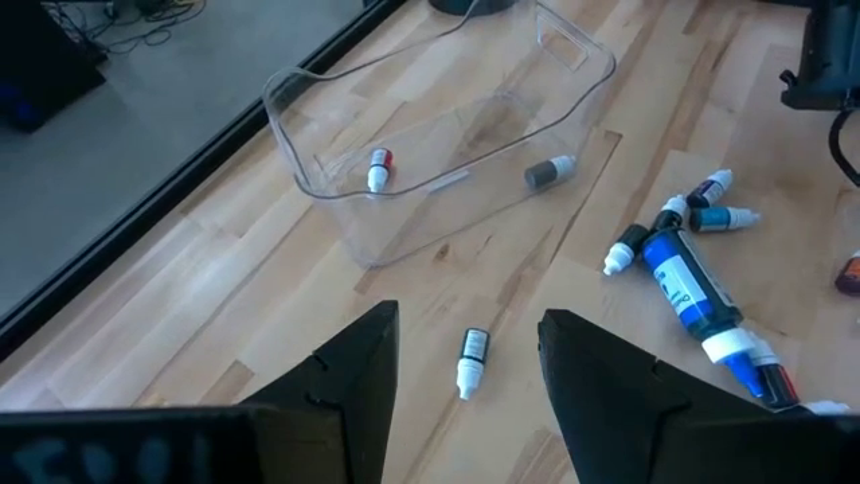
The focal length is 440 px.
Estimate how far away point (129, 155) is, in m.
1.940
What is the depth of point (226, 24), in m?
2.483
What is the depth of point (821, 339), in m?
0.294
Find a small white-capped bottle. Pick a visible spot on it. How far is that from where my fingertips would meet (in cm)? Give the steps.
Where the fingertips would meet: pixel (474, 322), depth ≈ 11.0 cm
Small white-capped bottle: pixel (476, 338), depth ≈ 30.9 cm
Ahead = object depth - fingertip depth = 30.9 - 11.0 = 19.9 cm
Right of the fingertips ≈ 2.0 cm
Down from the fingertips ≈ 4.6 cm
Total distance = sqrt(ahead^2 + right^2 + down^2) = sqrt(19.9^2 + 2.0^2 + 4.6^2) = 20.5 cm
